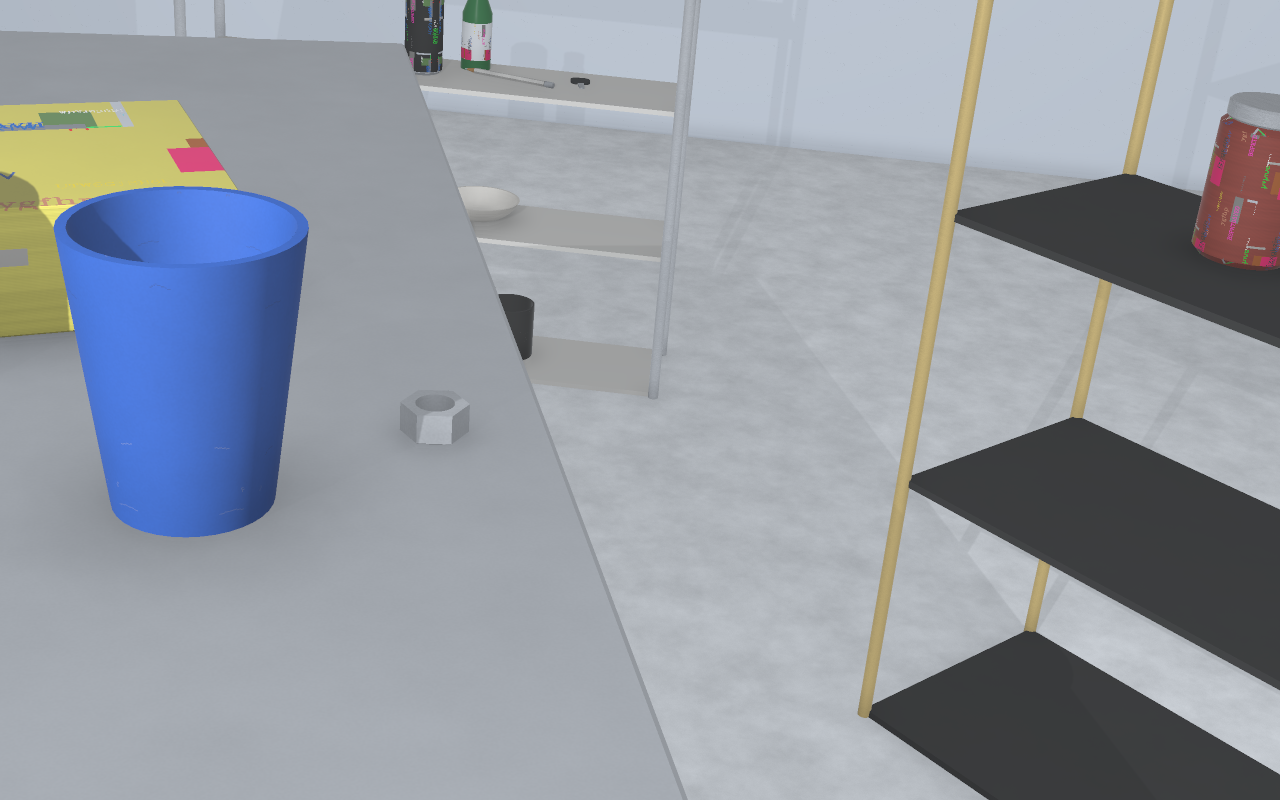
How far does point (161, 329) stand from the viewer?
0.417 m

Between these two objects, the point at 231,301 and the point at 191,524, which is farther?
the point at 191,524

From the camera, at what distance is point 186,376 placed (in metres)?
0.425

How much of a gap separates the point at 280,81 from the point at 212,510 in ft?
1.648

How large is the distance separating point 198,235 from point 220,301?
0.059 m

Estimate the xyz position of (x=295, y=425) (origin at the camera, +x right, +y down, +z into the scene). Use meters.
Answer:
(-0.111, 0.008, 0.520)

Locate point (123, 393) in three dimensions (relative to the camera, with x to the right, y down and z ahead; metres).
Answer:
(-0.137, -0.002, 0.430)

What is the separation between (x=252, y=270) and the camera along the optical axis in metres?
0.419

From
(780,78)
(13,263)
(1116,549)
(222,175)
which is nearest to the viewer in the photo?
(13,263)

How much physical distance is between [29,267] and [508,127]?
3115 millimetres

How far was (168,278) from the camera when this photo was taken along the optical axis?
40.9cm

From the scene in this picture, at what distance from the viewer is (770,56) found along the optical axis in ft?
11.728

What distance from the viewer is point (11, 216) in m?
0.542

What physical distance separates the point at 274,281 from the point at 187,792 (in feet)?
0.451

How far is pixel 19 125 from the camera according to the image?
2.053 ft

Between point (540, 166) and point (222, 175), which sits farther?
point (540, 166)

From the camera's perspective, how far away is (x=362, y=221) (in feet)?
2.303
